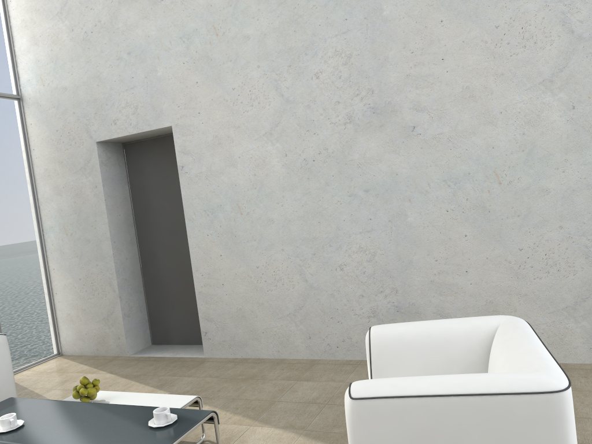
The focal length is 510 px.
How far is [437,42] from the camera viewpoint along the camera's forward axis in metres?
3.57

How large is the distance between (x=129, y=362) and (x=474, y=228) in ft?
10.8

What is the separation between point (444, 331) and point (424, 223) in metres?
1.59

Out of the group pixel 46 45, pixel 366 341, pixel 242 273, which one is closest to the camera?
pixel 366 341

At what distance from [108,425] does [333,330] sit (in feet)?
6.78

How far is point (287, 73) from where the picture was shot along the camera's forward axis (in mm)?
4045

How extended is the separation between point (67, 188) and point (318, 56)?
2.89m

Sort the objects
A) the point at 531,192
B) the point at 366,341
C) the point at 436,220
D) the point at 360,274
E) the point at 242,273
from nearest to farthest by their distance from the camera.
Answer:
the point at 366,341 → the point at 531,192 → the point at 436,220 → the point at 360,274 → the point at 242,273

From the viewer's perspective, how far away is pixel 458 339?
222 centimetres

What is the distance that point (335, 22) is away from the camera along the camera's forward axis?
384 cm

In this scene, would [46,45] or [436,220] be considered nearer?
[436,220]

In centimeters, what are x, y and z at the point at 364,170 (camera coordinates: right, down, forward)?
(52, -39, 387)

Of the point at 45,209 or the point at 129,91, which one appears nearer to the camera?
the point at 129,91

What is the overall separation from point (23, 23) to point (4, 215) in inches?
76.2

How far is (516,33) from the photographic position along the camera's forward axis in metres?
3.37

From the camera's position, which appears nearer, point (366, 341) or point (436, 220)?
point (366, 341)

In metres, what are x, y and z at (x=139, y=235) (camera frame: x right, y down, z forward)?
(-1.61, 0.13, 5.26)

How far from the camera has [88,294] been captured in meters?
5.15

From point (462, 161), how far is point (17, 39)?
4.52 metres

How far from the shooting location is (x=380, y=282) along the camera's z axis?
391 cm

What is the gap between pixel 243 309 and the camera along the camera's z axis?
443 centimetres

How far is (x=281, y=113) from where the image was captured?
4.10m

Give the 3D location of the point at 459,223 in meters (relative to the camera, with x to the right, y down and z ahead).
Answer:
(1.16, 0.01, 3.63)
